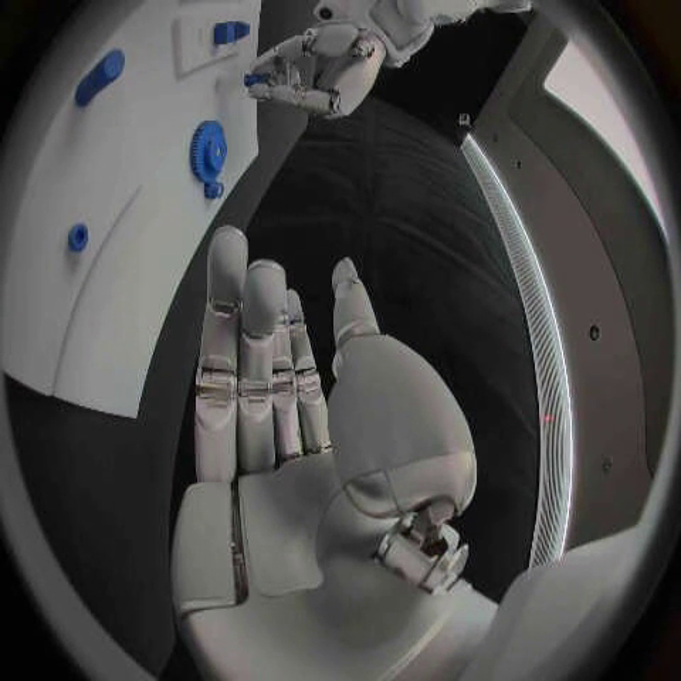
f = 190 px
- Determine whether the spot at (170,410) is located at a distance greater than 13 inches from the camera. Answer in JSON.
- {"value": false}
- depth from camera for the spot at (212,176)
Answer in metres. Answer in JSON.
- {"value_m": 0.164}
